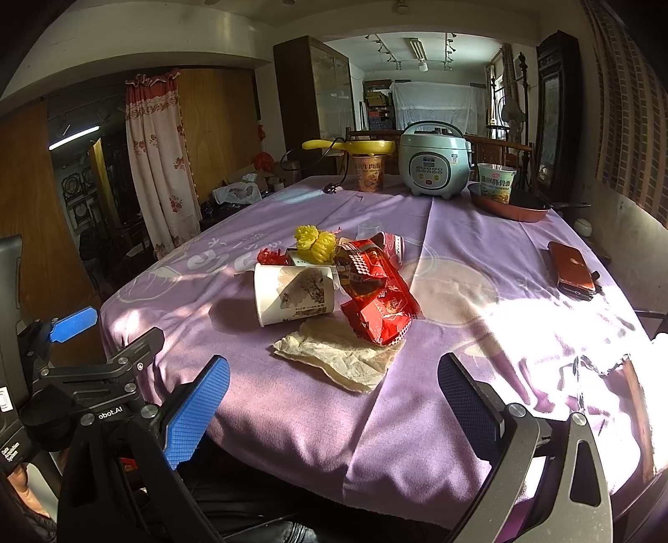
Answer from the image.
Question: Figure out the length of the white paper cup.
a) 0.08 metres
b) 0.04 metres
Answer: a)

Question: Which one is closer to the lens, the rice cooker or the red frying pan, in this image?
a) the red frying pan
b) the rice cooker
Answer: a)

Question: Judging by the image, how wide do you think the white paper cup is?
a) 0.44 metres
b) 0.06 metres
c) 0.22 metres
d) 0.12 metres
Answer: b)

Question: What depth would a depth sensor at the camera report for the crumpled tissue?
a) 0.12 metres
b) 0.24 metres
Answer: b)

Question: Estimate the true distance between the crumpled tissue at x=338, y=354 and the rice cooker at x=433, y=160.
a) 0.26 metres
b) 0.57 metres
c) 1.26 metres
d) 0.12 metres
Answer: b)

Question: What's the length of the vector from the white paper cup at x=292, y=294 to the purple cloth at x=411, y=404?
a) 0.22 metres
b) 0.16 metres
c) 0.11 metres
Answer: b)

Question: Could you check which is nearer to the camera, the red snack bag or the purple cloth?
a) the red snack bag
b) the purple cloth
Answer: b)

